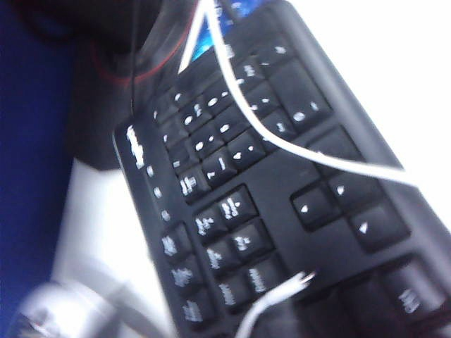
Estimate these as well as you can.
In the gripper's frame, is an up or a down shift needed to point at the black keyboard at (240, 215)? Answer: Down.
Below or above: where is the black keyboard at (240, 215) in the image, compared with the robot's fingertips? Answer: Above.
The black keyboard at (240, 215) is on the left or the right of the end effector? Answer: Right.
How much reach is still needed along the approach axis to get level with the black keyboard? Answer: 7.2 cm.
